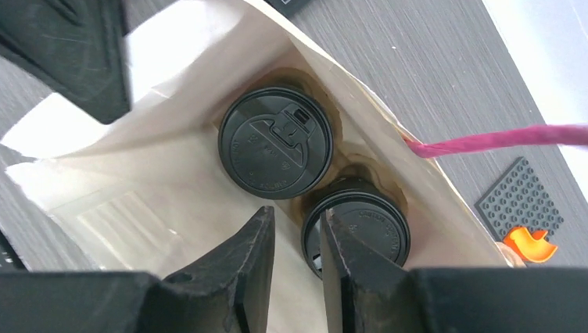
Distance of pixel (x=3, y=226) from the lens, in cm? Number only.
30.7
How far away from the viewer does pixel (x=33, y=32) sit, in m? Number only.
0.110
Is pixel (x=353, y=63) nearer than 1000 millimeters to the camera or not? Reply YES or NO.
YES.
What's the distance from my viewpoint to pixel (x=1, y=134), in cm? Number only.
31.7
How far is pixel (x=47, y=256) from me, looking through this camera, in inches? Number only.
12.3
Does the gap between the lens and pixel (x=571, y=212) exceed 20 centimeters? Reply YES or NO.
YES.
